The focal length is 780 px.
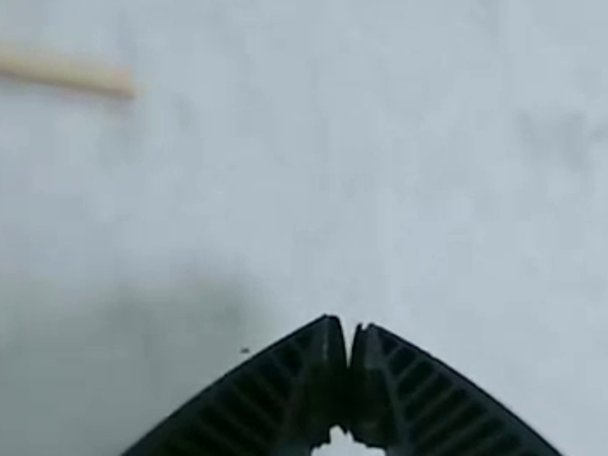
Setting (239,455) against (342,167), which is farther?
(342,167)

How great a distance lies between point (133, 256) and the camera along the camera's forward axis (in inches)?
5.58

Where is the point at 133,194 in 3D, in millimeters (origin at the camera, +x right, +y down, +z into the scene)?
(-29, -6, 143)

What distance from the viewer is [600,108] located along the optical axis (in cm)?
15.9

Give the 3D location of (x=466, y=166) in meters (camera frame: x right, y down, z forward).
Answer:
(0.032, -0.012, 0.152)

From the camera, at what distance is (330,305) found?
0.146 m

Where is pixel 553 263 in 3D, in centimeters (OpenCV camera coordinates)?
(5.1, 0.7, 15.5)

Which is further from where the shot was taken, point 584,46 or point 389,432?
point 584,46

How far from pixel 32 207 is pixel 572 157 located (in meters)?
0.102

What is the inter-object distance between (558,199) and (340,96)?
4.9 centimetres

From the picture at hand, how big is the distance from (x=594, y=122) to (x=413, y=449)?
3.59 inches

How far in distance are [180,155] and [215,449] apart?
60mm

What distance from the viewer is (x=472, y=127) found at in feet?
0.502

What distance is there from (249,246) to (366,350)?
1.33 inches

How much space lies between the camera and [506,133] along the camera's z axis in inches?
6.07

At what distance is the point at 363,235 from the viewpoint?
148 mm

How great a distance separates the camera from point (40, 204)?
141mm

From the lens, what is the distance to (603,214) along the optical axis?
0.159 metres

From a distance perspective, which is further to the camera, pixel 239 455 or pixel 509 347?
pixel 509 347

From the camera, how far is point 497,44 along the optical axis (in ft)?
0.513

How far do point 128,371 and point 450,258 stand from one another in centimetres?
6.2
